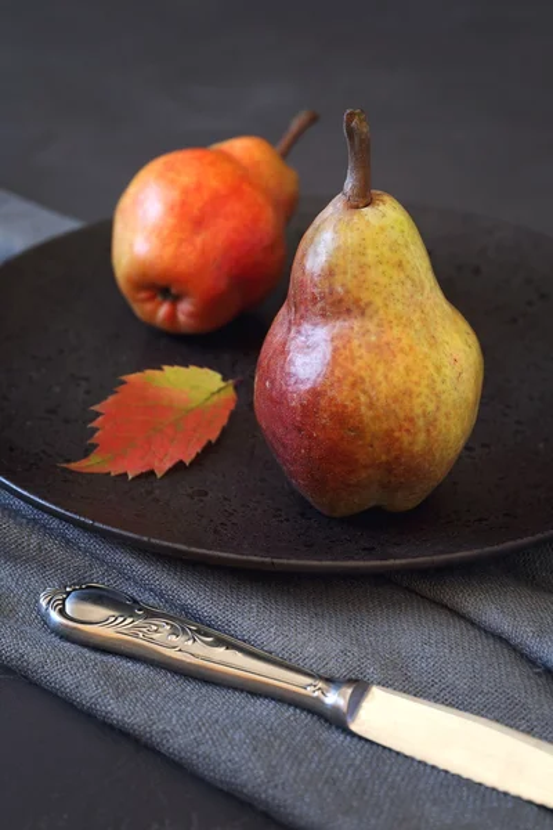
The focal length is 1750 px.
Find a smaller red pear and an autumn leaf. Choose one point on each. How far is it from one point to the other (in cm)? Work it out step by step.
Smaller red pear: at (206, 230), depth ≈ 58.2 cm
Autumn leaf: at (158, 421), depth ≈ 54.7 cm
Offset across the image ≈ 6.5 cm
Depth offset = 58.2 - 54.7 = 3.5 cm
Straight-line distance = sqrt(offset across the image^2 + depth offset^2) = sqrt(6.5^2 + 3.5^2) = 7.4 cm
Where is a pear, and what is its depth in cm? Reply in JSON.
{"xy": [365, 356], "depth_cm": 47.5}
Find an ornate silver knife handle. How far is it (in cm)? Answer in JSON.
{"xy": [190, 649], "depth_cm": 47.0}
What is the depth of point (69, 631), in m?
0.48
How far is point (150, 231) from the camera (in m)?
0.58
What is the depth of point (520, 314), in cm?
60.9
